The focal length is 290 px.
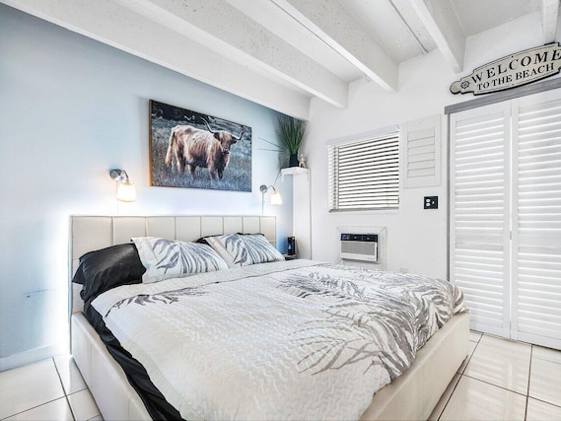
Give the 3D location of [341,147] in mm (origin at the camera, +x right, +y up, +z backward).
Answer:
(780, 800, -3616)

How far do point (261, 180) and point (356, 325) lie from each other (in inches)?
106

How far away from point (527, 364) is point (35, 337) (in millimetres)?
3517

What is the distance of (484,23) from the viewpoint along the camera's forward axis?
243 centimetres

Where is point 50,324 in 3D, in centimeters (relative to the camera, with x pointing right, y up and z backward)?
(-170, -85, -220)

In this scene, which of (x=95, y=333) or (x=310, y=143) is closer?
(x=95, y=333)

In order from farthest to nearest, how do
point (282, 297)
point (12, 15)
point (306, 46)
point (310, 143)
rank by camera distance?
point (310, 143), point (306, 46), point (12, 15), point (282, 297)

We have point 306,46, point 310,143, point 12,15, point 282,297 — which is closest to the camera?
point 282,297

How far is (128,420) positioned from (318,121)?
11.5 ft

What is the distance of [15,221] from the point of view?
2075mm

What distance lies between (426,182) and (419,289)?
146 centimetres

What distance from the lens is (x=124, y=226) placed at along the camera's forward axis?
2459 millimetres

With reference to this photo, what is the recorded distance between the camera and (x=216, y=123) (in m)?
3.18

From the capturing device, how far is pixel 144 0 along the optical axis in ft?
5.92

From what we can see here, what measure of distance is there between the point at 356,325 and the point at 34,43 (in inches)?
112

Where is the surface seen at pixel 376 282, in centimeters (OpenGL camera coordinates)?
(63, -47, -187)

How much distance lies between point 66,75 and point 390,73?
2.87 m

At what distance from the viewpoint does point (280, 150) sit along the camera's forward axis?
3.94m

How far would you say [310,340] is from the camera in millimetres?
1004

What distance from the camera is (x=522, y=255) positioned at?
2304 mm

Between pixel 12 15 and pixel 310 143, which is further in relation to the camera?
pixel 310 143

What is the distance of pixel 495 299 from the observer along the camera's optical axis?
2.43 metres

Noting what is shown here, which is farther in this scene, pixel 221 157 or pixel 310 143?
pixel 310 143
